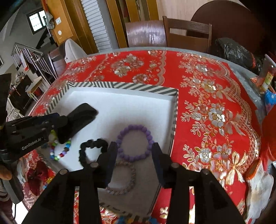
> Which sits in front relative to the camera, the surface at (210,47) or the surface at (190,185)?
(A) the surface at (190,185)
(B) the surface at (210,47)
A
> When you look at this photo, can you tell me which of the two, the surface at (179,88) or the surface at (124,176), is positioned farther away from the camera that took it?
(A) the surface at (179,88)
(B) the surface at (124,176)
A
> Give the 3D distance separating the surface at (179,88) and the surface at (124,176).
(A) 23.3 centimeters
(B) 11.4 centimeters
A
